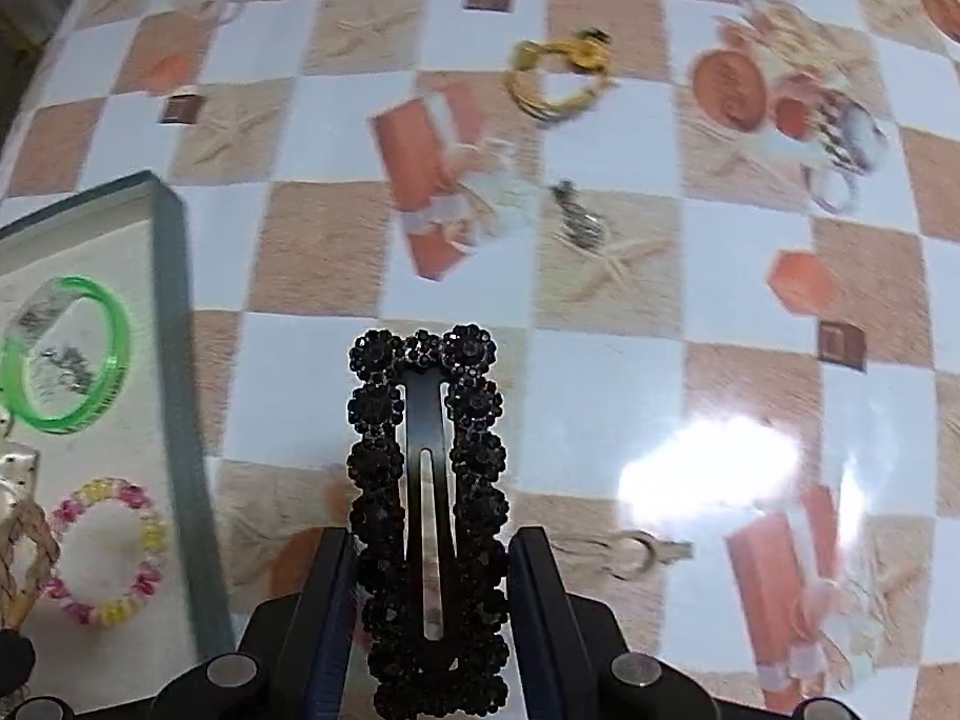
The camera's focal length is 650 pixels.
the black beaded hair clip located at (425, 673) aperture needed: 2.9 cm
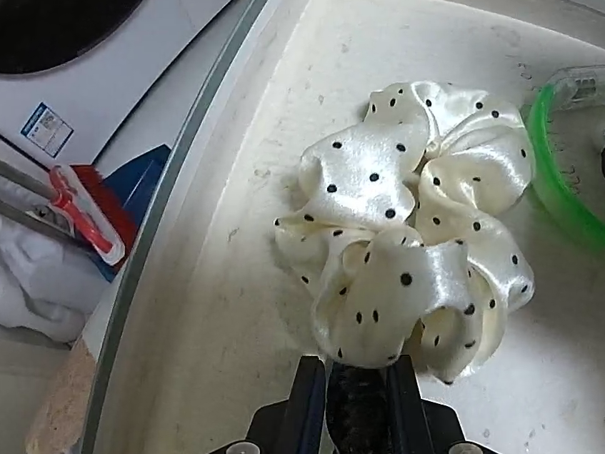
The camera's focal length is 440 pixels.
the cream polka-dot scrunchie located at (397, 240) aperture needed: 6.7 cm
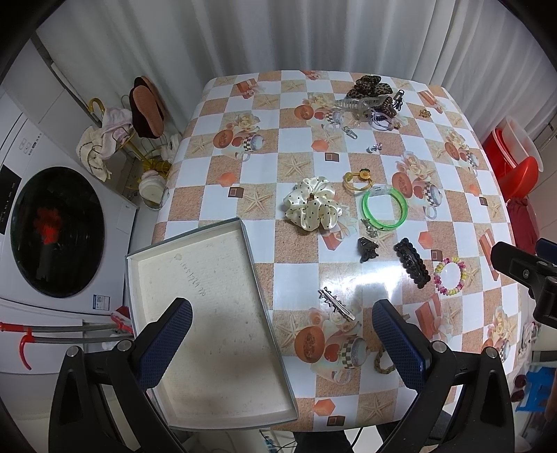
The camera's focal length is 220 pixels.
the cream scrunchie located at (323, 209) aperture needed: 7.2 cm
